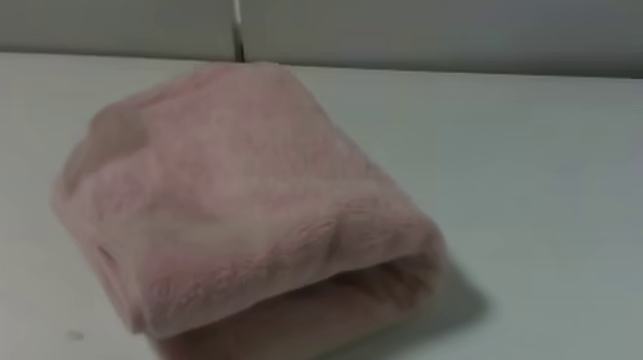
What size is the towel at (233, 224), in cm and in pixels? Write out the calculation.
Real span ≈ 15.2 cm
Opposite edges: (109, 301), (359, 148)
Span in the image = √((359 − 109)² + (301 − 148)²) = 293 px
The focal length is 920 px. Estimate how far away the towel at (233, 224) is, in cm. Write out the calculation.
Distance = focal length × real span ÷ span in the image = 920 × 15.2 ÷ 293 = 47.7 cm
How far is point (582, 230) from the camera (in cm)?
57.6
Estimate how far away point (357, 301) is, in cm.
47.6
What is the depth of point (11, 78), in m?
0.645
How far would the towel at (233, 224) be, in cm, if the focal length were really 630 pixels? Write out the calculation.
Distance = focal length × real span ÷ span in the image = 630 × 15.2 ÷ 293 = 32.7 cm
